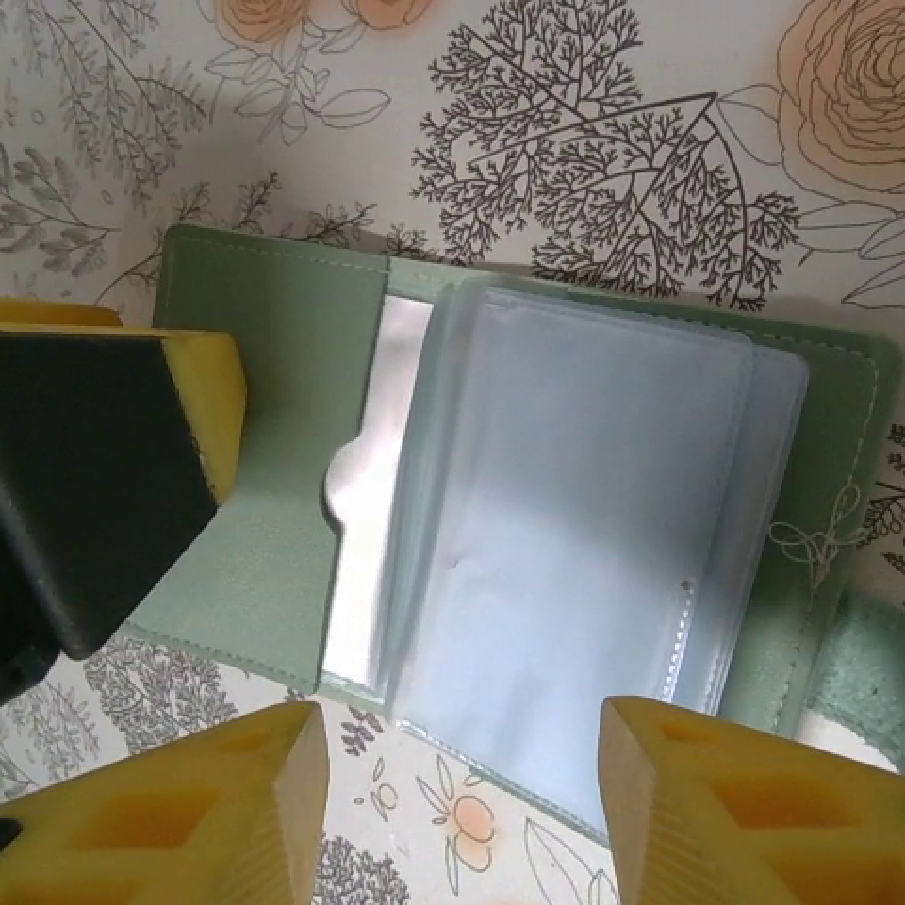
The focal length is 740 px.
To grasp the green card holder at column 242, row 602, the jaws have to slide left.
Depth-wise, along the approach, the green card holder lies in front of the fingers by ninety-five millimetres.
